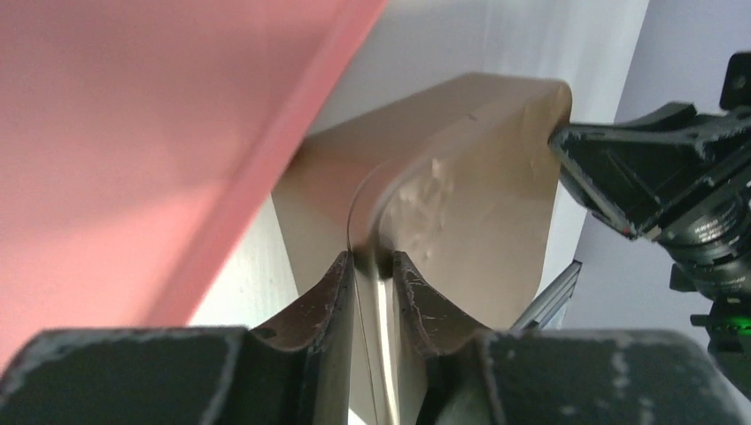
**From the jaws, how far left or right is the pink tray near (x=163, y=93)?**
Left 0.070 metres.

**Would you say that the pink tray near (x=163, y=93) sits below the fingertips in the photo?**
No.

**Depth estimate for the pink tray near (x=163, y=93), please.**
About 0.126 metres.

